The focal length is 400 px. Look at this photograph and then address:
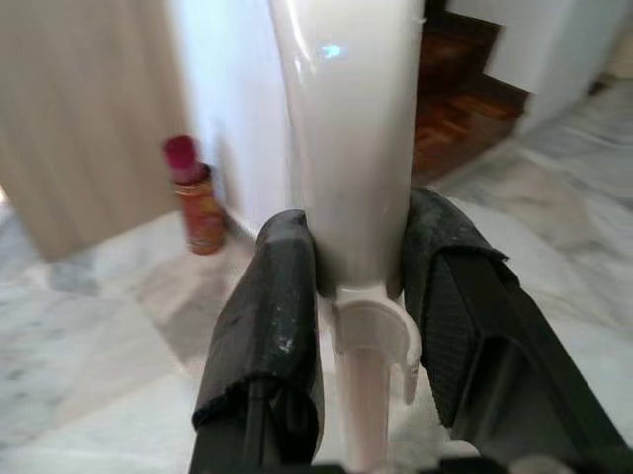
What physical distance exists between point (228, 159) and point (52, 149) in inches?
15.74

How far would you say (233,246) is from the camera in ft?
3.771

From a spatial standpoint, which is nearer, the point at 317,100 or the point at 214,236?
the point at 317,100

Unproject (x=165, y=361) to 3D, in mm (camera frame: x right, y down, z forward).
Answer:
(-340, 289, 886)

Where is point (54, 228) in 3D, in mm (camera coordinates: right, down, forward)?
(-685, -7, 1036)

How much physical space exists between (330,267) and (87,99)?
3.375 feet

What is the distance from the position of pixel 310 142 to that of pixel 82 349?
3.361 feet

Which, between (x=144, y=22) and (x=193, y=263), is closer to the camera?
(x=144, y=22)

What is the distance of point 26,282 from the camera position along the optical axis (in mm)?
1025

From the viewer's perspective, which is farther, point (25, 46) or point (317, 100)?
point (25, 46)

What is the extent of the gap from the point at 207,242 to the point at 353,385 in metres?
1.043

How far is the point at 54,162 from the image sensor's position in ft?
3.087

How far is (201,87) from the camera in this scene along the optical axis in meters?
0.986

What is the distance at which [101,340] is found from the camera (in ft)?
3.004

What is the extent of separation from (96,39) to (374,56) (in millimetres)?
1009

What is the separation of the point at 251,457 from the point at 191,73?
1060 mm

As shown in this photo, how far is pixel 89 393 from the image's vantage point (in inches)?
33.21

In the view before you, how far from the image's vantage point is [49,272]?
1.058m

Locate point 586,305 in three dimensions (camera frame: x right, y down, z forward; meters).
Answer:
(0.682, 0.190, 1.026)

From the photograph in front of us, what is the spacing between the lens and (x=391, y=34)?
61 millimetres

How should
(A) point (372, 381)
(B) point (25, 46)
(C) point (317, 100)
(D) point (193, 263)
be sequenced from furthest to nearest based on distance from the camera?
(D) point (193, 263)
(B) point (25, 46)
(A) point (372, 381)
(C) point (317, 100)

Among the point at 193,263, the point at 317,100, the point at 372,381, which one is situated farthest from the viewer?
the point at 193,263

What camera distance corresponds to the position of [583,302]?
103.4 cm
